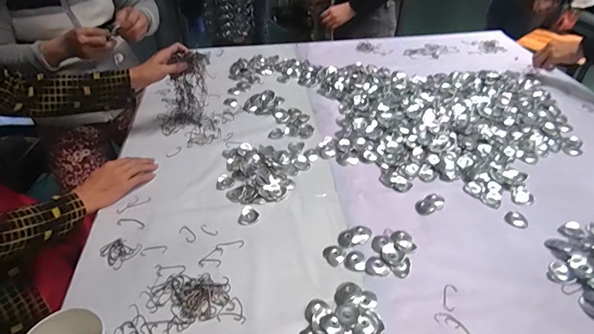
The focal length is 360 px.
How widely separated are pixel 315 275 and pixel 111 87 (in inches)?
22.68

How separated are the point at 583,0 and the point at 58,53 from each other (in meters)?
2.022

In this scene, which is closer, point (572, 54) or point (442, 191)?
point (442, 191)

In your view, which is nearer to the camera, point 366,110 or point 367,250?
point 367,250

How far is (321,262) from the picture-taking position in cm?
57.6

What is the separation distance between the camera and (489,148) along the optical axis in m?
0.757

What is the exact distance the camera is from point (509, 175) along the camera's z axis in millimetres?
708

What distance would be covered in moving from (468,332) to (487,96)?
0.645 meters

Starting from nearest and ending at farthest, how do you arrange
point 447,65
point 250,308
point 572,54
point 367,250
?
point 250,308, point 367,250, point 572,54, point 447,65

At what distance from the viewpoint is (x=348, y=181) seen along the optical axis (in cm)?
71.6

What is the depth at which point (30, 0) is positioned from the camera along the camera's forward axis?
0.894 metres

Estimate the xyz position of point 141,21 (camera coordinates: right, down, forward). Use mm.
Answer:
(-397, -370, 913)

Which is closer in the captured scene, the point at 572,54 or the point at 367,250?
the point at 367,250

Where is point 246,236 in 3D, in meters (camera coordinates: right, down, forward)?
(-0.086, 0.120, 0.616)

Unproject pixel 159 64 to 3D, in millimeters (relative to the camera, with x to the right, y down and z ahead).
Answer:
(-299, -222, 778)

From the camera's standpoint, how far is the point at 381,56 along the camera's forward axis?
45.81 inches

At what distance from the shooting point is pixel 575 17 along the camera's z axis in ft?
5.303

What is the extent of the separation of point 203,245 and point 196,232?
34 millimetres

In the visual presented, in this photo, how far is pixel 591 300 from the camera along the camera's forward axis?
0.514m

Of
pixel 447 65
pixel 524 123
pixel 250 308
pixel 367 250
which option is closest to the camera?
pixel 250 308

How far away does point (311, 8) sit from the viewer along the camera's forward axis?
1609mm

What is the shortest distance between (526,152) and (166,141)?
80.1cm

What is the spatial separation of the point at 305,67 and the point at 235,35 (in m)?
1.257
